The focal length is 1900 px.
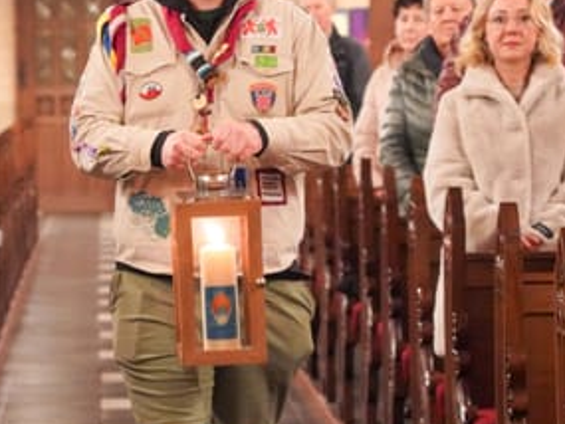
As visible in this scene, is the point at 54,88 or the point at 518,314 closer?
the point at 518,314

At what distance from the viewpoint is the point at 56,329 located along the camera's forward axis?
10.6 m

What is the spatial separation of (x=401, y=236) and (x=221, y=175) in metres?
2.50

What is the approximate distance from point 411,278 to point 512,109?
750mm

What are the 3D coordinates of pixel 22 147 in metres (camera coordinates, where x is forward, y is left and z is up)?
(14.85, 2.04, 0.51)

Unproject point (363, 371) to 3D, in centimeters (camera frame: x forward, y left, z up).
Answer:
(701, -30, -58)

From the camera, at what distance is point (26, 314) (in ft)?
37.1

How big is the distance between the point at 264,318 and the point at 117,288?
1.29 feet

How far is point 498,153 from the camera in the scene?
5322 millimetres

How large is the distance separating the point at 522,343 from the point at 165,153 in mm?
957

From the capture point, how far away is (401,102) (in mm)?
7225

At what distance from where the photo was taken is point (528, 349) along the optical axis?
4374mm

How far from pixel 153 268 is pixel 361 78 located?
18.6ft

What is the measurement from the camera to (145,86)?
4.04m

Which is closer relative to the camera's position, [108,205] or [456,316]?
[456,316]

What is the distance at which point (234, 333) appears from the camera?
12.4 feet

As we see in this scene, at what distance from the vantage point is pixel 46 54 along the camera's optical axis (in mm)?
18587

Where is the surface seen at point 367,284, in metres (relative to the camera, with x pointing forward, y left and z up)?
(6.84, -0.30, -0.26)

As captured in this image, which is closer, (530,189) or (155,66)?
(155,66)

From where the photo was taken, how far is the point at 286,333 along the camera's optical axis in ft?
13.5

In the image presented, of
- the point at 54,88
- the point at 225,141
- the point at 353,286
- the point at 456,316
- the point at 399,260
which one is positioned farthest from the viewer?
the point at 54,88

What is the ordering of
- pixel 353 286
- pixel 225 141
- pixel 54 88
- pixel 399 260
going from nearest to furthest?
1. pixel 225 141
2. pixel 399 260
3. pixel 353 286
4. pixel 54 88

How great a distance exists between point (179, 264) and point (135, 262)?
28 cm
